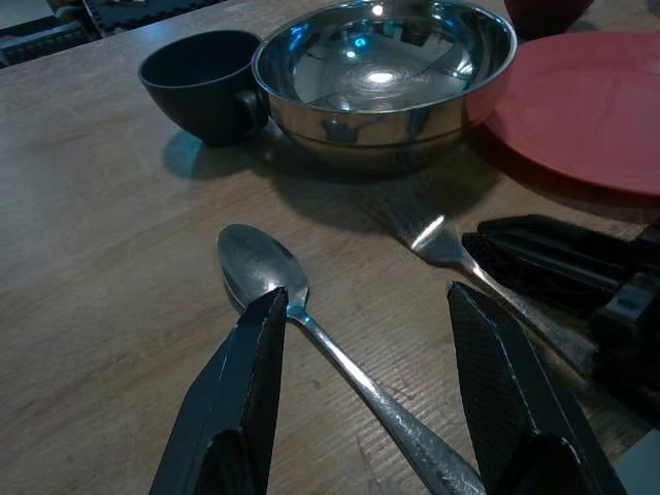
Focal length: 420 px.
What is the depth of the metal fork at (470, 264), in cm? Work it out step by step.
Actual size ≈ 16.3 cm
Edge pixels: (381, 185), (591, 370)
Apparent size = √((591 − 381)² + (370 − 185)²) = 280 px
Distance = focal length × actual size / apparent size = 420 × 16.3 / 280 = 24.4 cm
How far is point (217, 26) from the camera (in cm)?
54.8
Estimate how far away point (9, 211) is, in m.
0.323
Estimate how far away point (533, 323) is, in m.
0.195
